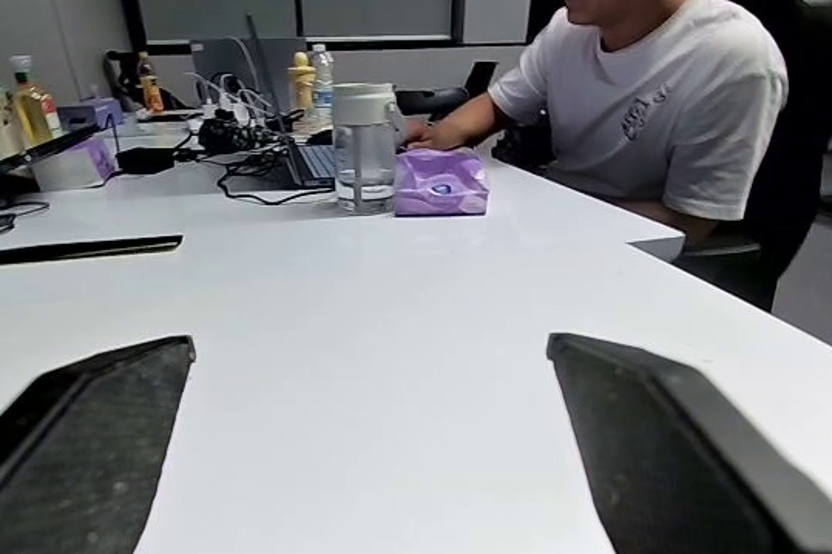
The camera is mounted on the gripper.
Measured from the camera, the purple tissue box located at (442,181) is 586 mm away.
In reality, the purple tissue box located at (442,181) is 112 mm wide.
